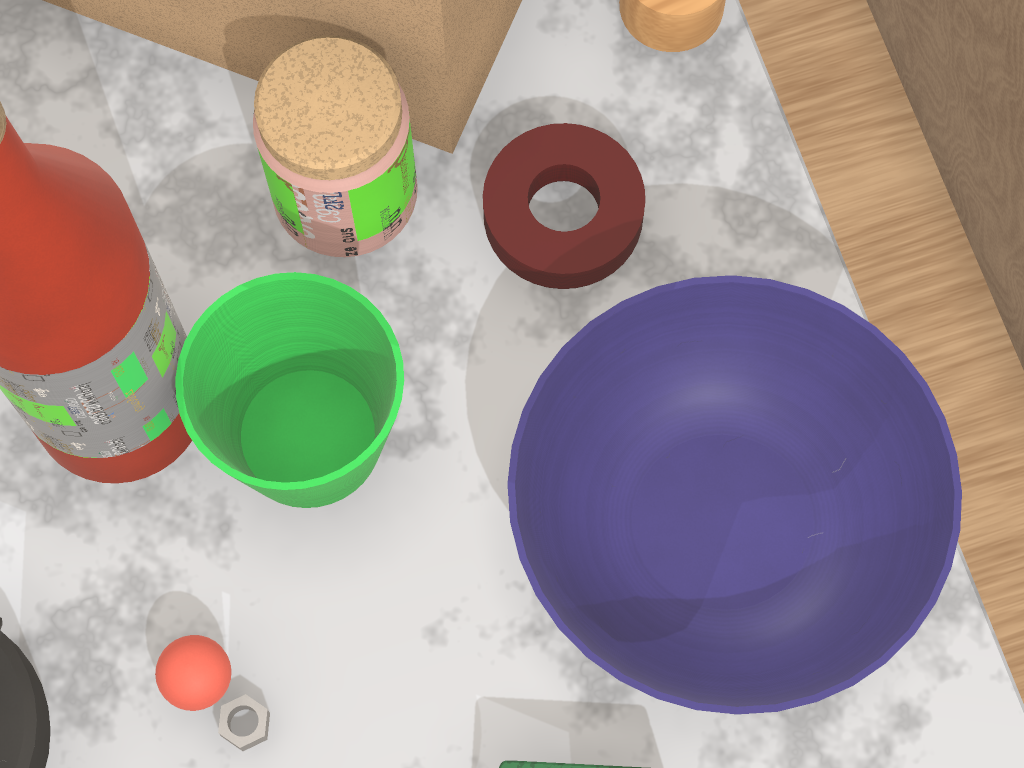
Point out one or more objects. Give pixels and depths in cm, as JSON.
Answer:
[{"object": "nut", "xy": [237, 707], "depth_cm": 90.1}, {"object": "ball", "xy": [193, 672], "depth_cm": 88.3}]

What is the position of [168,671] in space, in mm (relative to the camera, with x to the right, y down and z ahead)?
(-139, 117, 886)

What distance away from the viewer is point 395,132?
35.03 inches

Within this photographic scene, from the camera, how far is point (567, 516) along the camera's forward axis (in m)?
0.913

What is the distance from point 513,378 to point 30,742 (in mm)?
255

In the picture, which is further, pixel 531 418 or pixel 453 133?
pixel 453 133

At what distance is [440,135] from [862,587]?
0.892ft

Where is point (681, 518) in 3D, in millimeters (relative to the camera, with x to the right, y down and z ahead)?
(72, 57, 930)

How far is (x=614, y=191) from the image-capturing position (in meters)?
0.960

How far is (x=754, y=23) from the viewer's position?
1911 millimetres

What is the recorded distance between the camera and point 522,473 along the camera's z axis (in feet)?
2.910

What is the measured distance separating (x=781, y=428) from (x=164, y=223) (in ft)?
0.948

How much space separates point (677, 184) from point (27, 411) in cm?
31.0

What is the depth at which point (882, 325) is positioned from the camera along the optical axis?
182.4cm

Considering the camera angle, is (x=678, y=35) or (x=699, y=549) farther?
(x=678, y=35)

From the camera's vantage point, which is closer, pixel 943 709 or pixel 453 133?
pixel 943 709

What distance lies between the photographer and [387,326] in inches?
34.49

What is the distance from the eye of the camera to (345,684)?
35.92 inches
